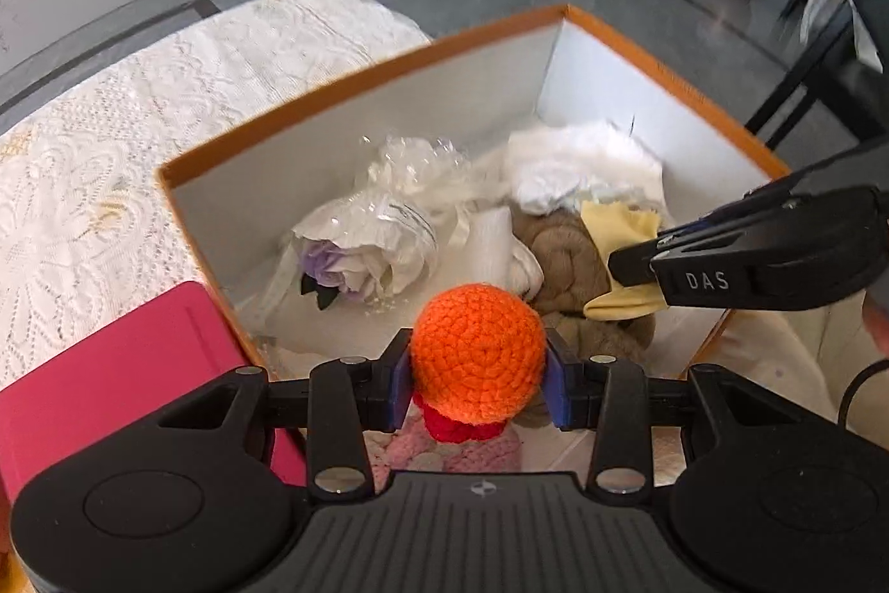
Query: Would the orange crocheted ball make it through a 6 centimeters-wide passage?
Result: Yes
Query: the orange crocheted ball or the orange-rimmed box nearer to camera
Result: orange crocheted ball
